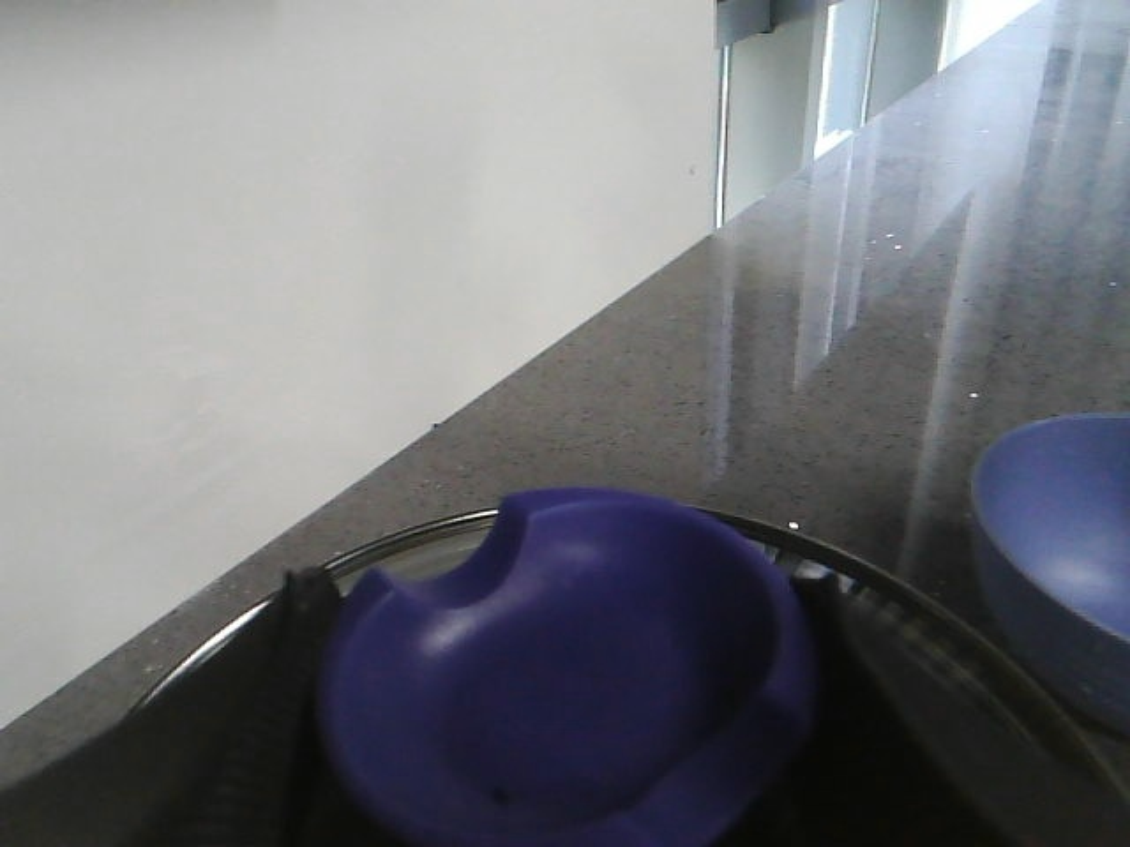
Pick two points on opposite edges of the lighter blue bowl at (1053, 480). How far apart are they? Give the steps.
Real size: about 10.7 cm
Edge pixels: (1051, 419), (1051, 685)
Size in the image = 685 - 419 = 266 px
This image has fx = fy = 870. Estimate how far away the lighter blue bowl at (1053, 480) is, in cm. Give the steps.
Depth = focal length * real size / size in the image = 870 * 10.7 / 266 = 35.0 cm
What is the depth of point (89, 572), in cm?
34.9
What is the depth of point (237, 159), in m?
0.358
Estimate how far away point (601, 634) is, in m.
0.106
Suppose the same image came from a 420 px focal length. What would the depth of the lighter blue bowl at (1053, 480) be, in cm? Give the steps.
Depth = focal length * real size / size in the image = 420 * 10.7 / 266 = 16.9 cm
